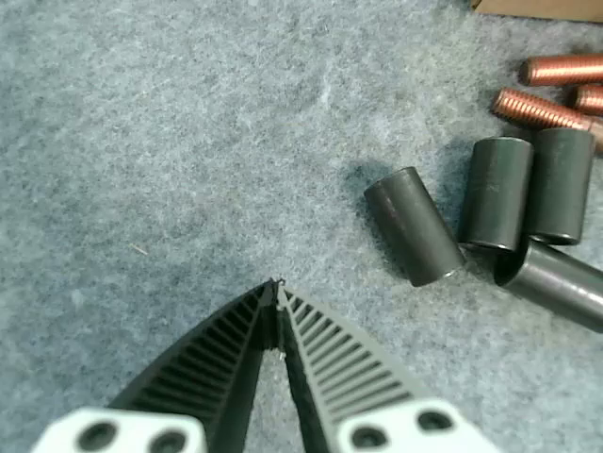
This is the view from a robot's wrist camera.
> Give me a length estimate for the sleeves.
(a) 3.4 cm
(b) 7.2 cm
a
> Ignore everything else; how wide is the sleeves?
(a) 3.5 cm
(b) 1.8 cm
b
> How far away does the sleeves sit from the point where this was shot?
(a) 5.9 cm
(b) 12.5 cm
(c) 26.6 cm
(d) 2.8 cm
b
